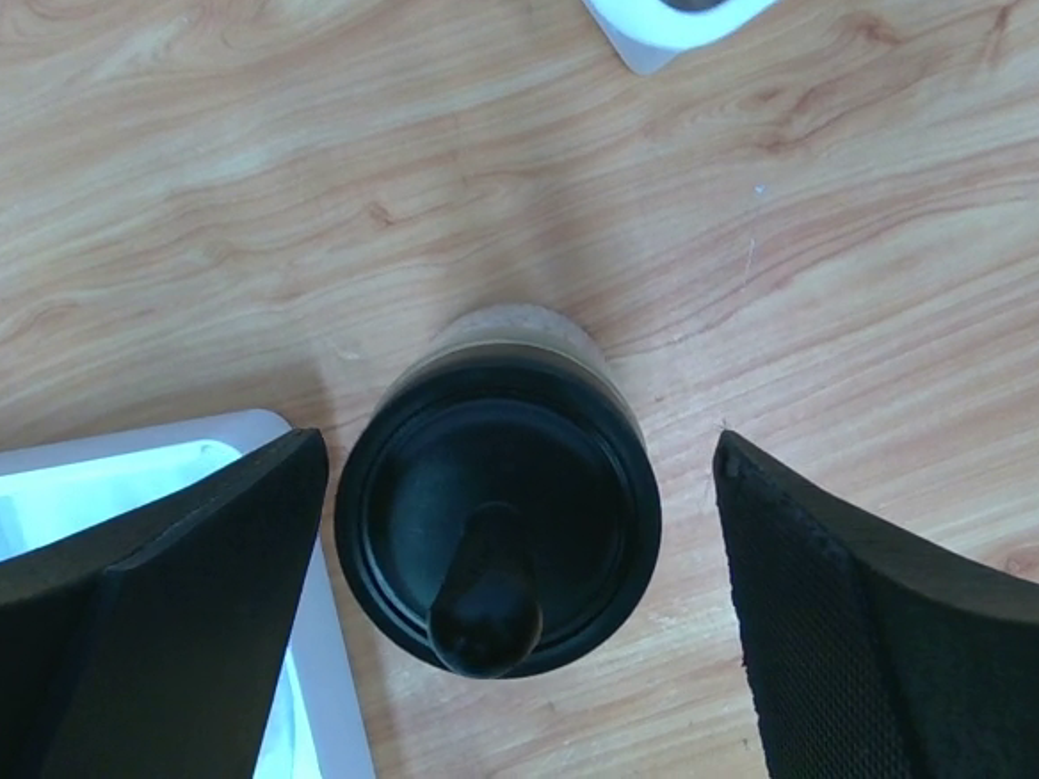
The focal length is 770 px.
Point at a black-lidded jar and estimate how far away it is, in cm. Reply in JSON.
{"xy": [500, 493], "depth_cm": 13.1}
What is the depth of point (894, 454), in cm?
25.3
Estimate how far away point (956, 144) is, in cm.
23.8
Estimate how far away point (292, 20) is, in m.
0.232
